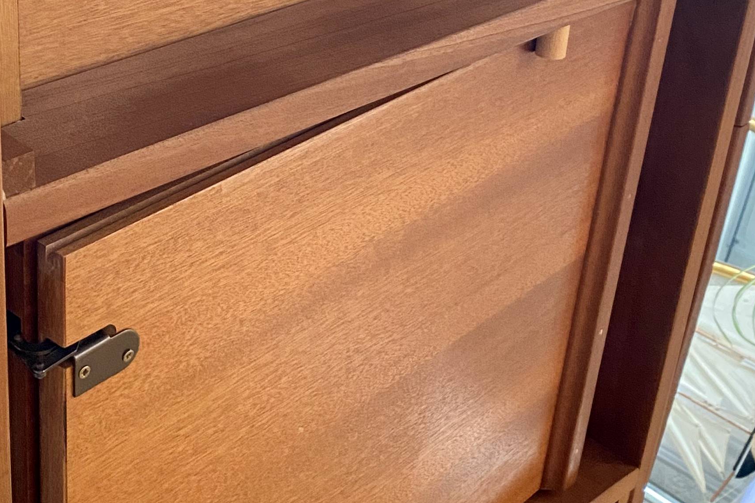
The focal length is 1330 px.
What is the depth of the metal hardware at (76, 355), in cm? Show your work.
Edges: (7, 335), (138, 351)
Physical size: about 6.3 cm
Size in pixels = sqrt((138 - 7)^2 + (351 - 335)^2) = 132 px
Depth = focal length * physical size / size in pixels = 1330 * 6.3 / 132 = 63.5 cm
